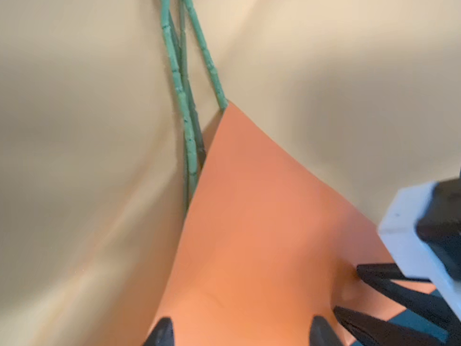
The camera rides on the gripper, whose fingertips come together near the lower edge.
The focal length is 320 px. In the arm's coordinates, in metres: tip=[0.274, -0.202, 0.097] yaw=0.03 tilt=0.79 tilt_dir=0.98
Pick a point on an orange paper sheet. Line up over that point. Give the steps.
Orange paper sheet: pixel (275, 241)
Going straight down, the gripper lands at: (156, 285)
Offset right in the picture: about 0.077 m
Offset up in the picture: about 0.018 m
Picture right, in the arm's axes = (cos(yaw), sin(yaw)) = (cos(0.03), sin(0.03)) = (1.000, 0.030)
Picture up, in the arm's axes = (-sin(yaw), cos(yaw)) = (-0.030, 1.000)
Move = offset right * picture right + offset up * picture up = 0.077 * (1.000, 0.030) + 0.018 * (-0.030, 1.000) = (0.076, 0.020) m
Target = tip + move = (0.274, -0.202) + (0.076, 0.020) = (0.350, -0.182) m
Distance to move = sqrt(0.076^2 + 0.020^2) = 0.079 m
Lined up already (within 0.02 m)? 0.079 >= 0.02, so no
